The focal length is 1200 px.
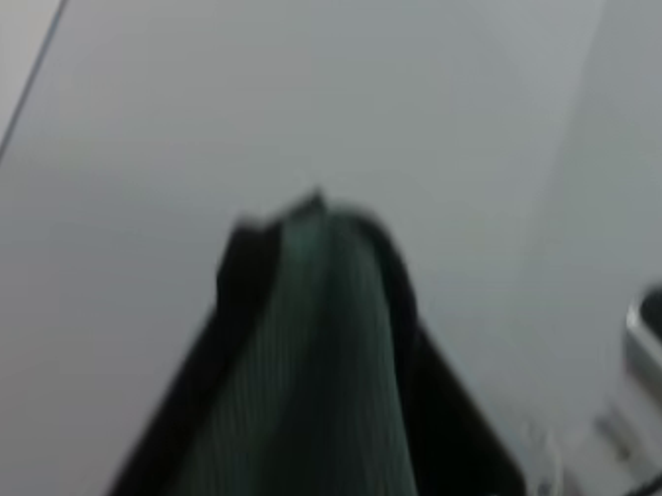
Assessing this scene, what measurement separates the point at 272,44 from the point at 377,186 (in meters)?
0.128

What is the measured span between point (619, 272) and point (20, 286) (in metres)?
0.787

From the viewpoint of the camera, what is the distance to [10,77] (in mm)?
816

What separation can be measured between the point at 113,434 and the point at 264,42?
0.972 feet

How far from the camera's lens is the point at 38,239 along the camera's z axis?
0.832 metres

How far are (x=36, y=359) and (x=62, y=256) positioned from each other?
0.236 feet

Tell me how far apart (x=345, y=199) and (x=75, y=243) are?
193 millimetres

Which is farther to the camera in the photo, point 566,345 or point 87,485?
point 566,345

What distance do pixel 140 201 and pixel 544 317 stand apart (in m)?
0.682

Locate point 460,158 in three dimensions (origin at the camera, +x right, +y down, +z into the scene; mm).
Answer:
(93, -65, 868)

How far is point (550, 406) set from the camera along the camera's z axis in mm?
1384

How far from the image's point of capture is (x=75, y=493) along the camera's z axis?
32.49 inches

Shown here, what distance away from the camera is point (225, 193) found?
84.9 cm

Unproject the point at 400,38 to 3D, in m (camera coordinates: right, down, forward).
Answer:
(0.051, -0.154, 0.871)

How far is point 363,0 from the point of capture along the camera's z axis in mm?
869

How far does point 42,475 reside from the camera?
824 millimetres

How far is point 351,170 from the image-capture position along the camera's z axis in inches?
33.85

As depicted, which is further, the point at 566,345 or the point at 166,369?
the point at 566,345

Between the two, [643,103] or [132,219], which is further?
[643,103]

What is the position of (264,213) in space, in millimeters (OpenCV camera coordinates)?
(-47, -25, 853)

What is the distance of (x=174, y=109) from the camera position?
0.849 meters
